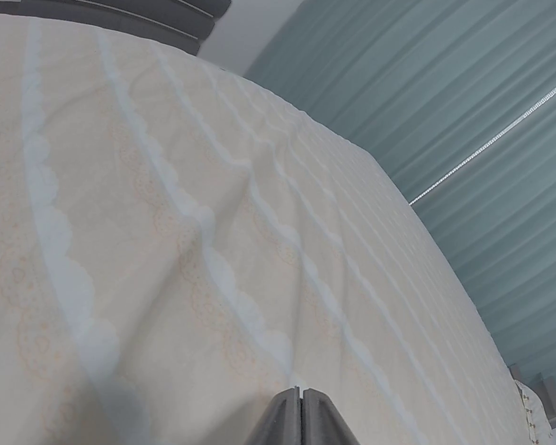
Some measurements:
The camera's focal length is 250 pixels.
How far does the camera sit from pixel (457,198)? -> It's roughly 121.9 centimetres from the lens.
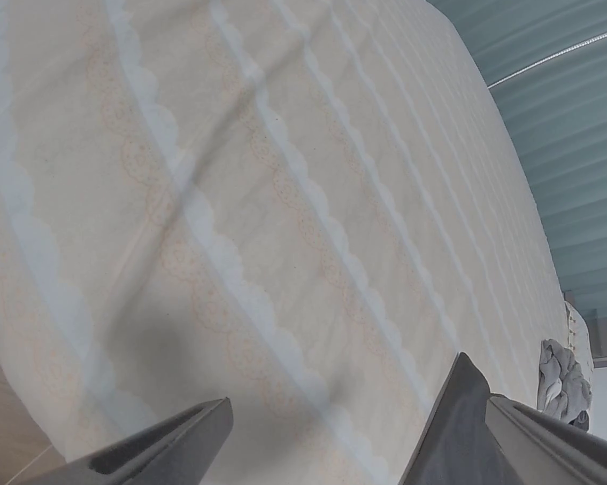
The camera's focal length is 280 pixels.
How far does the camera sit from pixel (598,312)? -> It's roughly 111.4 centimetres from the lens.
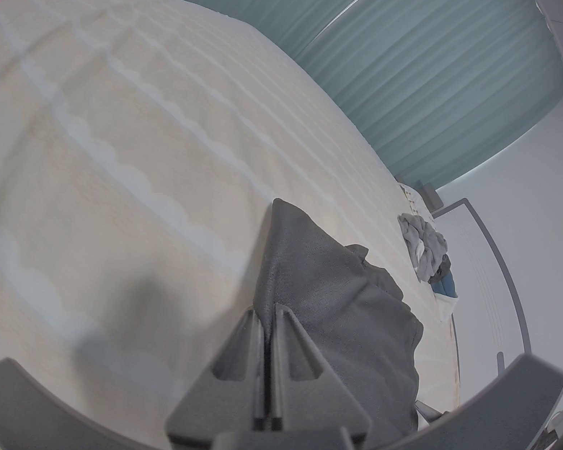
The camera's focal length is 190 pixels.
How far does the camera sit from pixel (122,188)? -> It's roughly 8.2 centimetres from the lens.
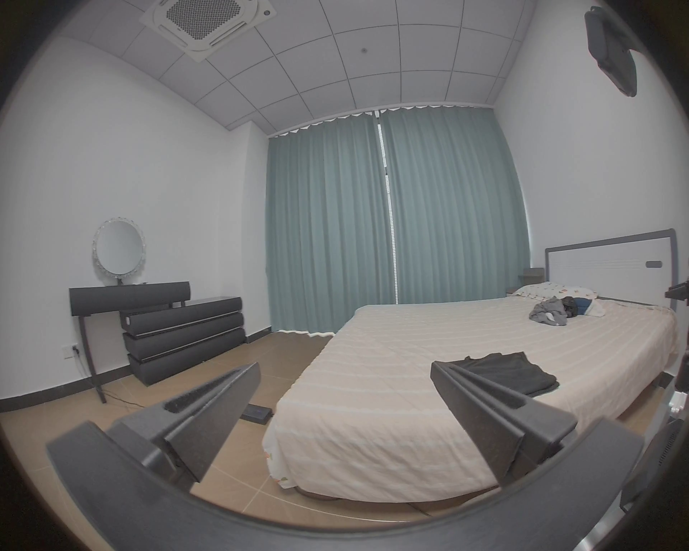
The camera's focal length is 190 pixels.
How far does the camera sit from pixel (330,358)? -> It's roughly 66.0 centimetres from the lens.
